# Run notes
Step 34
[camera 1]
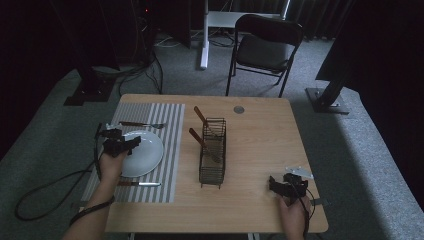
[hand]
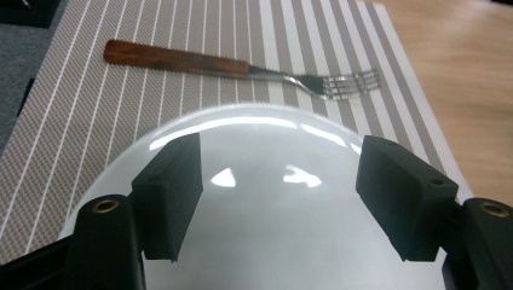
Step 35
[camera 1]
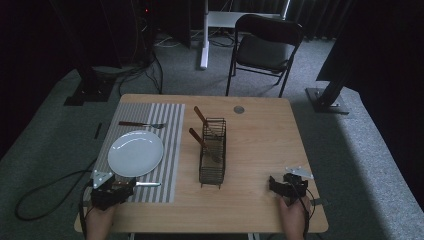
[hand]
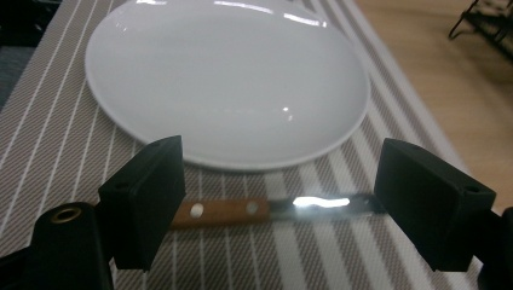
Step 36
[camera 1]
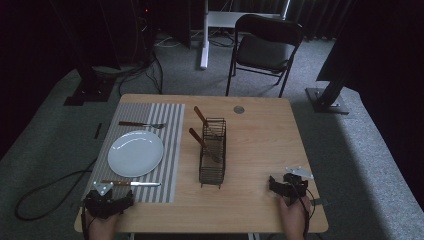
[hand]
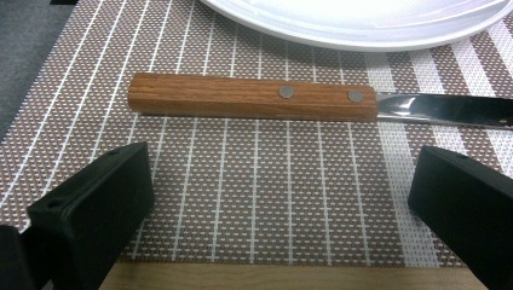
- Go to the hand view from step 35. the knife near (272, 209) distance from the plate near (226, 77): 0.109m
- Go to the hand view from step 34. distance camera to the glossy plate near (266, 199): 0.158m
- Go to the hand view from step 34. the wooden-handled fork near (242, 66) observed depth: 0.201m
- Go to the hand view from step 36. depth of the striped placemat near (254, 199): 0.096m
